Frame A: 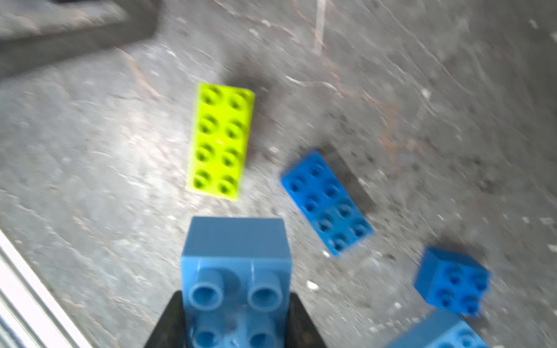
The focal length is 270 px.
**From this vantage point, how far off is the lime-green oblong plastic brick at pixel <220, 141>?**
approximately 160 mm

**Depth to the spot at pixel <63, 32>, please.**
approximately 83 mm

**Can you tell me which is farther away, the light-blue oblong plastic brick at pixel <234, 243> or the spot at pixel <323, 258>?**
the spot at pixel <323, 258>

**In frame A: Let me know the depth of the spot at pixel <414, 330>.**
approximately 235 mm

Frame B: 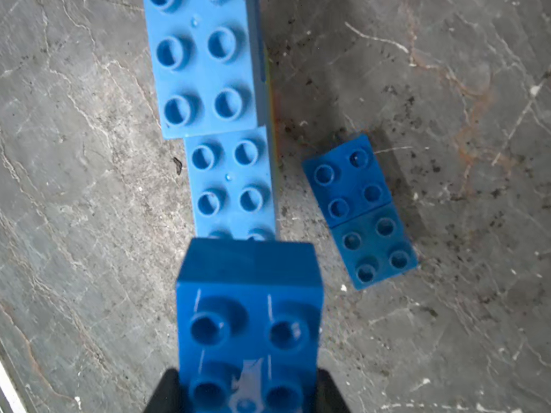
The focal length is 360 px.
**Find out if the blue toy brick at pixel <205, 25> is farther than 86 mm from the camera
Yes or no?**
yes

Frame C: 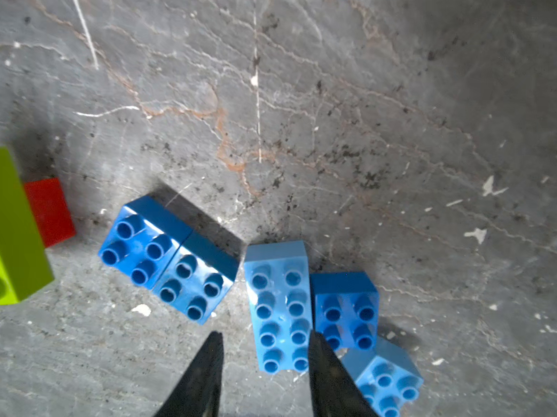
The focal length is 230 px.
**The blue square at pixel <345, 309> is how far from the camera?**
approximately 118 mm

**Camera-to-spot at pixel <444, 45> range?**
approximately 108 mm

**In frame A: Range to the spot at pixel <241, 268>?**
approximately 81 mm

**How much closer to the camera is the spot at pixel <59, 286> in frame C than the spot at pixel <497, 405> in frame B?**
70 mm

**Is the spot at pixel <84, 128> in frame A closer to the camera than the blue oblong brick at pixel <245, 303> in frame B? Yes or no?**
no

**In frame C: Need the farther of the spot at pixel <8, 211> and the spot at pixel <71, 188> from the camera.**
the spot at pixel <71, 188>

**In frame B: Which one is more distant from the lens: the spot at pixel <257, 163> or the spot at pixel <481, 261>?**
the spot at pixel <481, 261>

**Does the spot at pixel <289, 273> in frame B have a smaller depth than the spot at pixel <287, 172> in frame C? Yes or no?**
yes

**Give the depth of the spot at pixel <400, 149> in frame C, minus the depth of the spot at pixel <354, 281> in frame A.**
-108 mm

